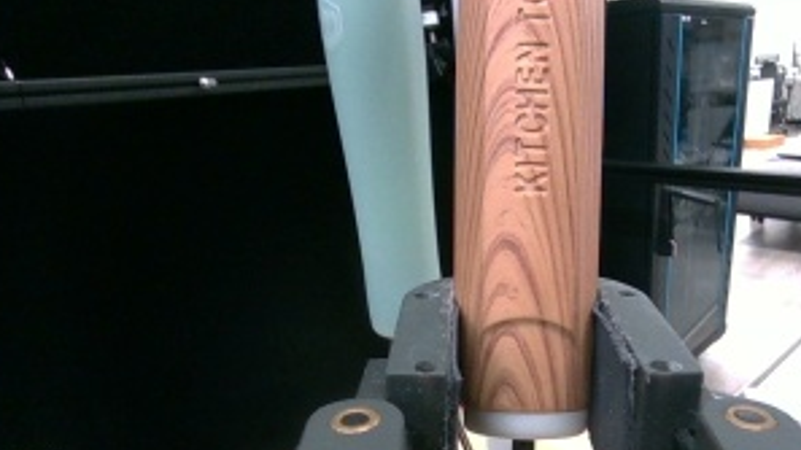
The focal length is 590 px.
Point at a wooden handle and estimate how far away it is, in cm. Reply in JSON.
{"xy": [529, 44], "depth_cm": 8.8}
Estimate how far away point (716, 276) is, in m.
2.001
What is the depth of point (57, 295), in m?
1.018
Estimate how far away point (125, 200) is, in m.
1.042
